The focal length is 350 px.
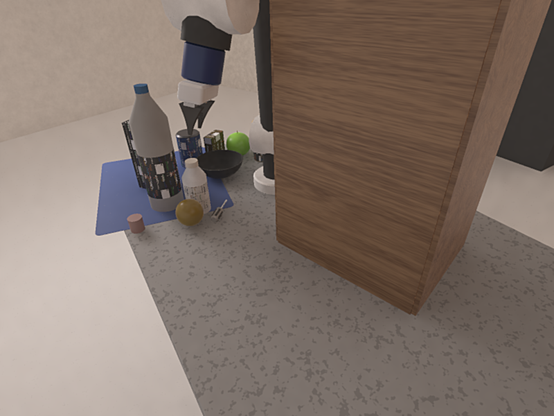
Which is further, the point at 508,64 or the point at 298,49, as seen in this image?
the point at 298,49

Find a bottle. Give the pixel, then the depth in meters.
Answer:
[155, 151], 0.813 meters

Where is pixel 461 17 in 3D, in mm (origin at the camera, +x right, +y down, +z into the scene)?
(202, -208, 377)

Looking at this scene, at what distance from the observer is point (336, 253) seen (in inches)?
26.54

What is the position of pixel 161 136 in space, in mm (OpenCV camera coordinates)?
(-270, -165, 804)

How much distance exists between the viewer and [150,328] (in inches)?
59.80

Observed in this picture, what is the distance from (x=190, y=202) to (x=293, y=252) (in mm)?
273

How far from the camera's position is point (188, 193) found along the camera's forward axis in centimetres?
85.4

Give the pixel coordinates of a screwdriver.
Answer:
(217, 213)

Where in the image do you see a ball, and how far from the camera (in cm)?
(189, 212), 80.7 cm

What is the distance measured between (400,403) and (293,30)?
0.566m

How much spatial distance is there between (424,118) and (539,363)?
0.422 meters

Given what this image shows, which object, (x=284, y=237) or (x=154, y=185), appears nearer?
(x=284, y=237)

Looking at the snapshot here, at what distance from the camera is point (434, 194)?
1.594 ft

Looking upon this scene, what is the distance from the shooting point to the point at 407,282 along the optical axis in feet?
1.922

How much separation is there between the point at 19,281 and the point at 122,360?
833mm

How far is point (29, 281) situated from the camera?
1777 millimetres

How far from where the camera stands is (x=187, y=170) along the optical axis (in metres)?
0.835

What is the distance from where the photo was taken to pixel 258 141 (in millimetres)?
905

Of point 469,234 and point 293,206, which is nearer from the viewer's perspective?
point 293,206
